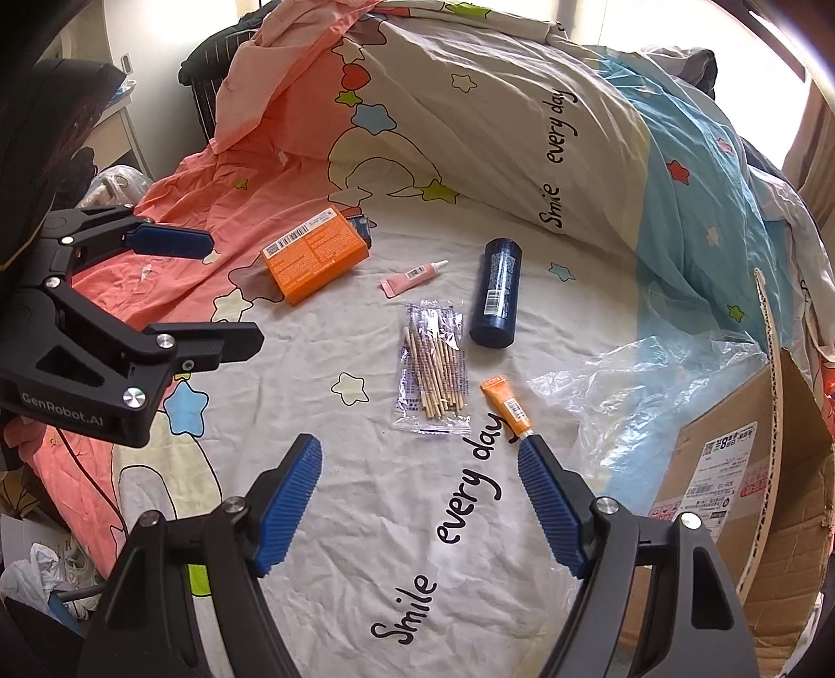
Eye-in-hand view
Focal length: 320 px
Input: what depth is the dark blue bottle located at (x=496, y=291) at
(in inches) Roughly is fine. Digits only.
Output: 12
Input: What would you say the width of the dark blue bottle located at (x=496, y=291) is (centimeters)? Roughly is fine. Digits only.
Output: 4
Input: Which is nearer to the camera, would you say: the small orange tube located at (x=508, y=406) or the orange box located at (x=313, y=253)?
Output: small orange tube
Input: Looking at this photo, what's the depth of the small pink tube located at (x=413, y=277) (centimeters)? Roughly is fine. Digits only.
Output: 33
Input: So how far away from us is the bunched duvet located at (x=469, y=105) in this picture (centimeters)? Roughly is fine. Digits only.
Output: 31
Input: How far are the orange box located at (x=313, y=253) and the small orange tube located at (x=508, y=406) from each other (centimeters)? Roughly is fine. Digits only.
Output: 24
